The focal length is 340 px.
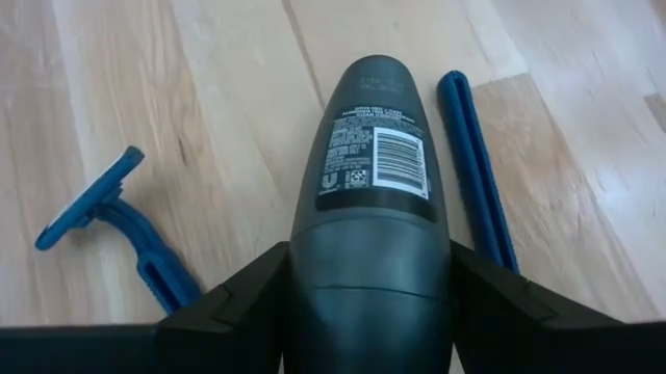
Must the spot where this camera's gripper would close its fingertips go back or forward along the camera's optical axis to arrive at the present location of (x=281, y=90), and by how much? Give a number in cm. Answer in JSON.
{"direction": "forward", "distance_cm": 2.2}

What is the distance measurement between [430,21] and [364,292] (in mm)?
125

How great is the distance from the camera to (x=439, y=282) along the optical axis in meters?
0.082

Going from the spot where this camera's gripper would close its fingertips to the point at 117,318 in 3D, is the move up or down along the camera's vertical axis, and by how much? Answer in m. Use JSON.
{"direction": "down", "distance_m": 0.022}

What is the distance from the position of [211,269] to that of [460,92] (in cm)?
11.2

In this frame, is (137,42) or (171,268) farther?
(137,42)

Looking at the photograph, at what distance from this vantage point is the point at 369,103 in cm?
10.4

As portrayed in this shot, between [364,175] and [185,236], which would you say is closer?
[364,175]

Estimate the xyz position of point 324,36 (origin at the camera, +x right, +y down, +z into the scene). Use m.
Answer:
(-0.005, -0.064, 0.139)

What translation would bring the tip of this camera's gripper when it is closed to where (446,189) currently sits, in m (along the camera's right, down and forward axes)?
(0.032, -0.019, 0.017)

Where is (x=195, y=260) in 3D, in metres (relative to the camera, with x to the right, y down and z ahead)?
(-0.047, 0.023, 0.112)

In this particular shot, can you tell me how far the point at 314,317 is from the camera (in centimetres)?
7.6

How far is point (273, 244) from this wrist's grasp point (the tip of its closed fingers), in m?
0.032

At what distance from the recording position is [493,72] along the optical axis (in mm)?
142

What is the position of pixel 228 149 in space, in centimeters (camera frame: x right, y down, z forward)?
(-3.9, -1.5, 12.3)

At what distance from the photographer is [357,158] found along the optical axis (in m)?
0.091

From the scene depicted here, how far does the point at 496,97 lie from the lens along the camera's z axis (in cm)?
13.8

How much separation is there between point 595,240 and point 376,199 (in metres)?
0.099

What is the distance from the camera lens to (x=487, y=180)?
4.76 inches

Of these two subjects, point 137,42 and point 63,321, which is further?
point 137,42

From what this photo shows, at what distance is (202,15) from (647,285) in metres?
0.201

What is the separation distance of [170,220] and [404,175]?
8.0 cm

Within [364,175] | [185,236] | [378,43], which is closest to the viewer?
[364,175]

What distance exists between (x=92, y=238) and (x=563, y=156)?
17.6 cm

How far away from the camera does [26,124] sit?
4.69 inches

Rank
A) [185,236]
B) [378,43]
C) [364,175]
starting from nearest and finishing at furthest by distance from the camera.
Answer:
[364,175] < [185,236] < [378,43]

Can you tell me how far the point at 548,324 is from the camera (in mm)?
57
